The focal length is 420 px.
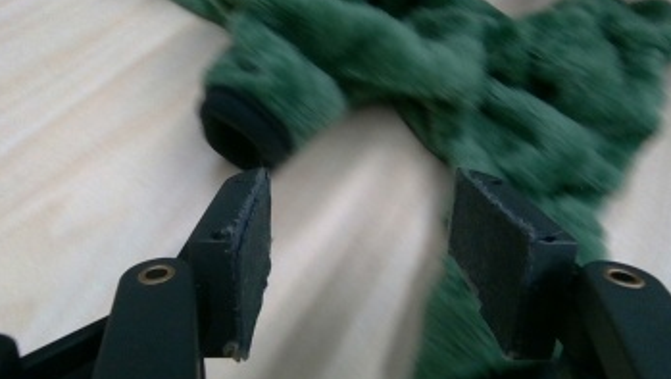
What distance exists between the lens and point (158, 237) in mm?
151

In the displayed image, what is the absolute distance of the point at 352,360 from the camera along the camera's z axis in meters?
0.140

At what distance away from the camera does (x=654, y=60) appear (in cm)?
17.5

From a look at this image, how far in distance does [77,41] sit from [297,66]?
0.410 ft

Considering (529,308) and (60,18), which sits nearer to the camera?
(529,308)

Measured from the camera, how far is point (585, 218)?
0.151 meters

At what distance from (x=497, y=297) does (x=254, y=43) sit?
10.5 cm

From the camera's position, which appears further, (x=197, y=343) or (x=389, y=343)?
(x=389, y=343)

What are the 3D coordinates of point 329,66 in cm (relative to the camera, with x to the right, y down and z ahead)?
(-0.2, -4.4, 14.8)

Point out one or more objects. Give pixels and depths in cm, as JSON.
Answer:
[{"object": "plush toy", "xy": [379, 31], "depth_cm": 14.2}]

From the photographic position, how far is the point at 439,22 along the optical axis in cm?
16.7

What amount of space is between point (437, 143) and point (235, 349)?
0.127 m

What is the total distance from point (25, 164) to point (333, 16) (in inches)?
5.13

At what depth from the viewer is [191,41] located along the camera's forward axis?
201mm

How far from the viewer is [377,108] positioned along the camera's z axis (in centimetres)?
19.5

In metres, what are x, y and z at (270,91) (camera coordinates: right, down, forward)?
(-0.021, -0.032, 0.134)

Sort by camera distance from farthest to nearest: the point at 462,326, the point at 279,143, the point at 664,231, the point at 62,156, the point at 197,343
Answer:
the point at 664,231, the point at 62,156, the point at 279,143, the point at 462,326, the point at 197,343

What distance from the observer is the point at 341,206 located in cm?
16.7
